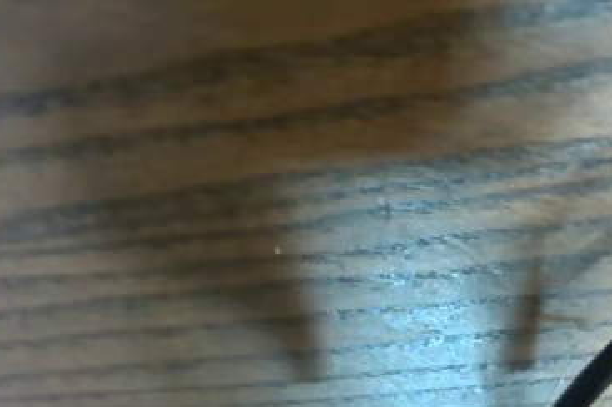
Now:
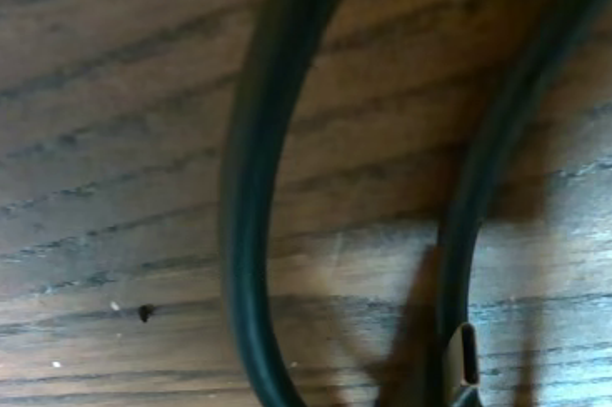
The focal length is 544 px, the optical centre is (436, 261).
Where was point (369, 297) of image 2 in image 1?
out of view
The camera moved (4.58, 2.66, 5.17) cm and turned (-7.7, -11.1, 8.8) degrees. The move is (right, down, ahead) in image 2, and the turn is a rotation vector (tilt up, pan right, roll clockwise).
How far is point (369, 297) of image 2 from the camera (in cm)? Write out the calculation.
Match in image 1: out of view, so can't triangulate
Depth ≈ 7.4 cm
